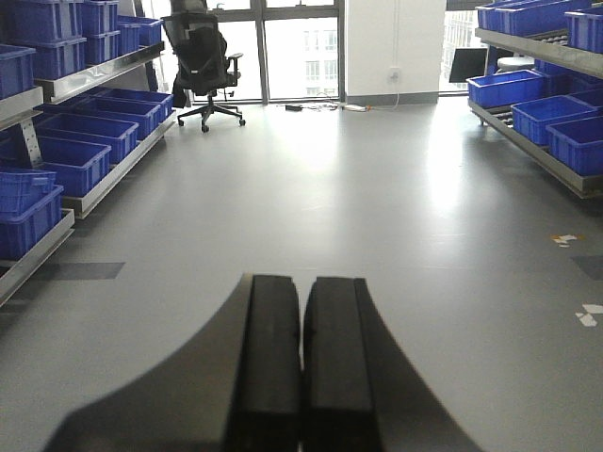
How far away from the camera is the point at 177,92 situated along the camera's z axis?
13.996ft

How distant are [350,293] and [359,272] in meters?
1.813

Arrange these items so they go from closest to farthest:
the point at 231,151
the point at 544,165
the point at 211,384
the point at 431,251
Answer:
the point at 211,384, the point at 431,251, the point at 544,165, the point at 231,151

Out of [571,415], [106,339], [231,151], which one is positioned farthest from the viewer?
[231,151]

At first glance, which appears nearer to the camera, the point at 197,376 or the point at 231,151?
the point at 197,376

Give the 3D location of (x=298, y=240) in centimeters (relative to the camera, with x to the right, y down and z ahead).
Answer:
(3.4, 16.6, 217.3)

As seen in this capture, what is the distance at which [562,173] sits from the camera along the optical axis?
225.2cm

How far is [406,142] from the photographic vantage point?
3444 mm

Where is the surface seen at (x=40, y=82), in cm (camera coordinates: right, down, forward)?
(-110.0, -54.1, 206.9)

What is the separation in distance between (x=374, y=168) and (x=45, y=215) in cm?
190.2

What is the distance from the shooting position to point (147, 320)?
1689 millimetres

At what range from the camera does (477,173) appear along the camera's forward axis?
279.7 cm

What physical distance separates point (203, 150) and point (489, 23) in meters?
2.242

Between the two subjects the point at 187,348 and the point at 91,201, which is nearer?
the point at 187,348

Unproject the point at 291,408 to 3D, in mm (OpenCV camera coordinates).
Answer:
(0, 34, 78)

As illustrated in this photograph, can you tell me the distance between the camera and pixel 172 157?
3.492m

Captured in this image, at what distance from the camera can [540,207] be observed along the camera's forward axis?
7.615 feet

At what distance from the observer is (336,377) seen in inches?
3.25

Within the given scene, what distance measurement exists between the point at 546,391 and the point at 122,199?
233.2cm

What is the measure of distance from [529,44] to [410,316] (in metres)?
1.795

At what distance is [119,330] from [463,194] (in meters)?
1.843

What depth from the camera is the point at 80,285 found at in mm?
1936

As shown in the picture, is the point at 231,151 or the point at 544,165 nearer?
the point at 544,165
